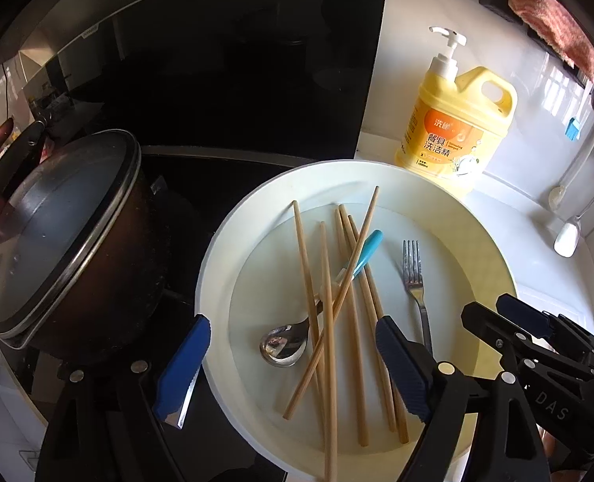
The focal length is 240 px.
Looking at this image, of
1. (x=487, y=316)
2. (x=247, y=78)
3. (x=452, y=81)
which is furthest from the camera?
(x=247, y=78)

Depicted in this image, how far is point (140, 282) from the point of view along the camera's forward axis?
0.13m

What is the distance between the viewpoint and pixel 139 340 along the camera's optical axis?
0.15m

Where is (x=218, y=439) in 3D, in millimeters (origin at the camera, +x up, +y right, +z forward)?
(-174, -69, 152)

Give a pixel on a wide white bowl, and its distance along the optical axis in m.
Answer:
(487, 266), 0.200 m

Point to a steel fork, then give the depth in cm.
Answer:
[414, 278], 22.2 cm

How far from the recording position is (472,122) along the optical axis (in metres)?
0.21

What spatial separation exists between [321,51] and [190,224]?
0.24 m

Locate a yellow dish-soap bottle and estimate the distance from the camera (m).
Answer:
(455, 135), 0.237 m

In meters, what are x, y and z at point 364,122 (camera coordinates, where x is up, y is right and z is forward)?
(0.194, 0.110, 0.353)

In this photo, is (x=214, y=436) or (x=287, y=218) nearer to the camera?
(x=214, y=436)

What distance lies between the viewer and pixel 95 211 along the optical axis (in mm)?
88

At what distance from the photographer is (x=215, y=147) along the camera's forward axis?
0.36 metres

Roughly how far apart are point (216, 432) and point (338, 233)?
23.0cm

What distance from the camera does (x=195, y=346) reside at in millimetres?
85

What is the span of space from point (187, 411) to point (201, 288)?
12.8cm

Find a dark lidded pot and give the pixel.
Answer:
(64, 242)

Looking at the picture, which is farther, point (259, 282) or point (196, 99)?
point (196, 99)

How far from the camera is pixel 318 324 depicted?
0.609 ft

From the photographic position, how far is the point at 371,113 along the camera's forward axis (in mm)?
336

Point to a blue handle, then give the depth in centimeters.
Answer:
(366, 254), 21.4 centimeters

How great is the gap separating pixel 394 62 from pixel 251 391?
423mm
